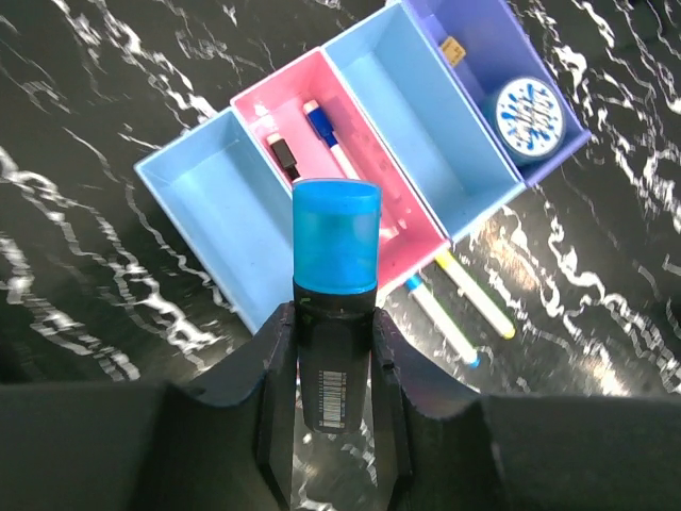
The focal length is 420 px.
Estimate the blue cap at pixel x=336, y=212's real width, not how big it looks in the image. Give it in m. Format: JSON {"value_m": 0.025}
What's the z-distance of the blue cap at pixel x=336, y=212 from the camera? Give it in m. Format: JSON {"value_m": 0.115}
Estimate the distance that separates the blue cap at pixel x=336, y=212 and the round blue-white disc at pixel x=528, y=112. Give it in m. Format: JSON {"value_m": 0.269}
